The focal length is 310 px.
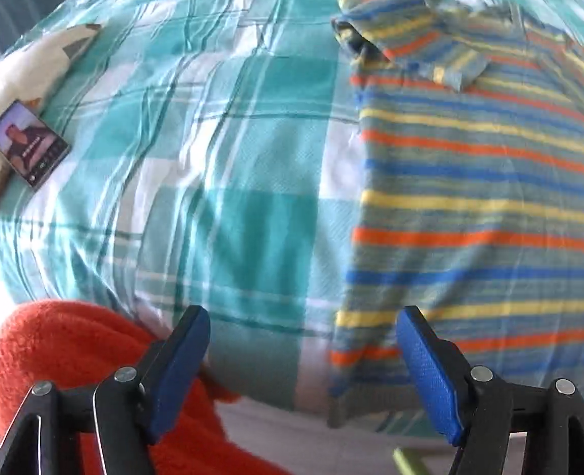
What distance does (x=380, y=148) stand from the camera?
0.23 m

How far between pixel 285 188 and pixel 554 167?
25.0 centimetres

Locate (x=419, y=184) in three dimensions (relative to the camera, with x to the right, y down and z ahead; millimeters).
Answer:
(95, -39, 218)

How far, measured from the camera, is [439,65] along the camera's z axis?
26.0cm

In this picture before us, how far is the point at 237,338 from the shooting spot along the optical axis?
210 mm

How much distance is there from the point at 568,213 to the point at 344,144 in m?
0.21

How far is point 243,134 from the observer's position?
26.0 centimetres

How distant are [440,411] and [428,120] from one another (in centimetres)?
24.0

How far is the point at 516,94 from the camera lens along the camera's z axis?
0.25 m

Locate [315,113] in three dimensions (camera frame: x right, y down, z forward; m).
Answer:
(0.020, -0.108, 0.260)

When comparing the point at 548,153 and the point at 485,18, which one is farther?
the point at 485,18

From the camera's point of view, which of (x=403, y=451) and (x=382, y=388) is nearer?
(x=382, y=388)

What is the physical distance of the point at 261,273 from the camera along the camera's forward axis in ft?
0.70

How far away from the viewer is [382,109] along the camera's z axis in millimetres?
248

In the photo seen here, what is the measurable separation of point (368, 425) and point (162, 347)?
0.20m

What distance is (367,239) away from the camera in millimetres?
208

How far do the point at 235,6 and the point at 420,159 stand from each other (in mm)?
353

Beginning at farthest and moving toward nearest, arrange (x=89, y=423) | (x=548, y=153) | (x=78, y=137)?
1. (x=78, y=137)
2. (x=548, y=153)
3. (x=89, y=423)

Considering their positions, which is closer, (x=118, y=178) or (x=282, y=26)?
(x=118, y=178)

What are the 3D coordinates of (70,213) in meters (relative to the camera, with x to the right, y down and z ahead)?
(-0.209, -0.021, 0.243)

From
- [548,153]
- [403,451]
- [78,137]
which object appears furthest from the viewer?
[403,451]

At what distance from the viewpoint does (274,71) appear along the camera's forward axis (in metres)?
0.29

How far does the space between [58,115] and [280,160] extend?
0.35 metres
